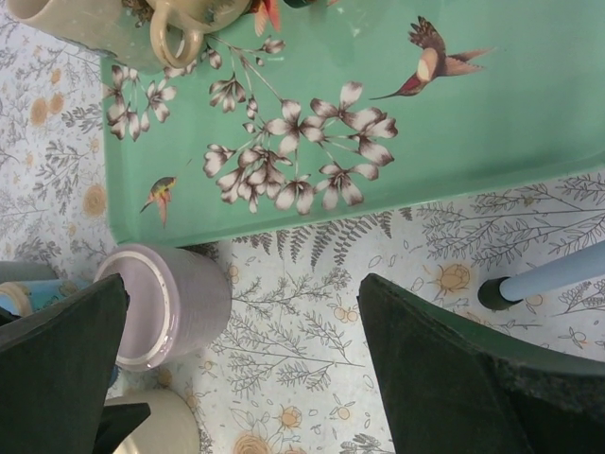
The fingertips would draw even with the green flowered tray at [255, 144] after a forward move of 8.5 inches.
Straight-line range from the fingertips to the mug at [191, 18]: 11.2 inches.
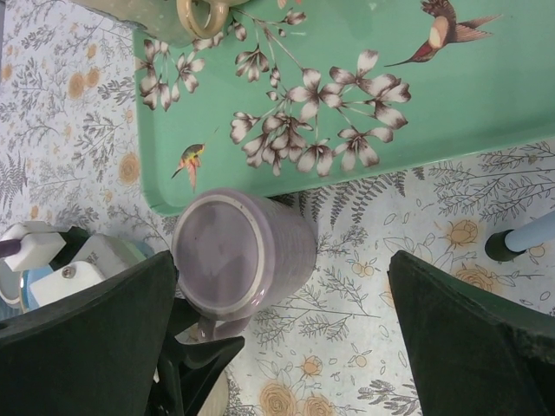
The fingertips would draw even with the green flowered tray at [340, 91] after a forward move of 8.2 inches.
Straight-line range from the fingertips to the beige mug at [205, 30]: 11.1 inches.
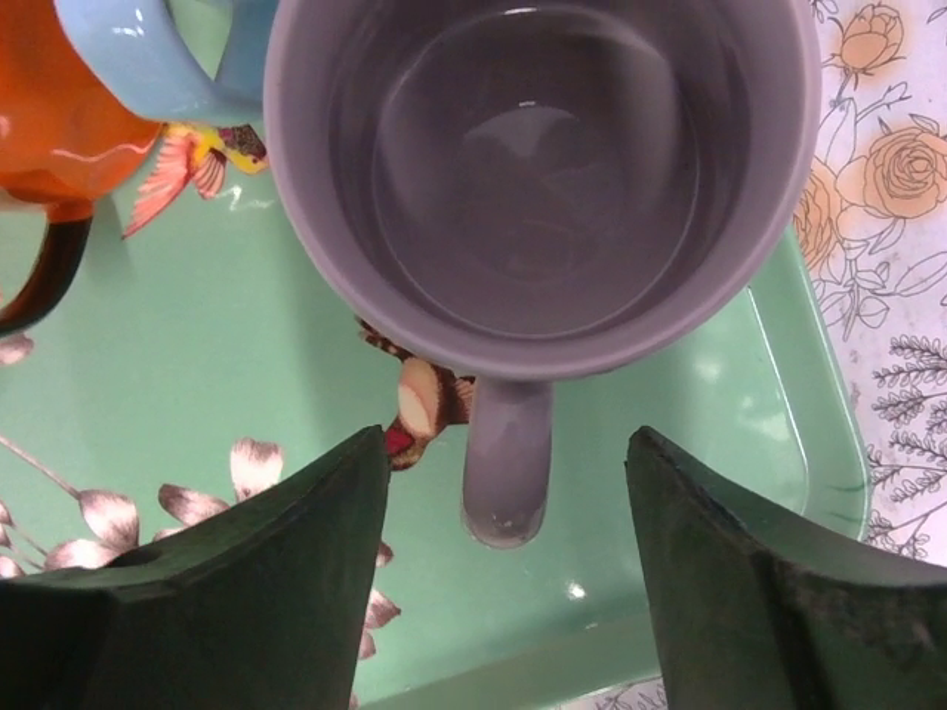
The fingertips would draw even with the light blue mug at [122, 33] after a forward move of 0.5 inches.
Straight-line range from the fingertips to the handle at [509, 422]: 1.5 inches.
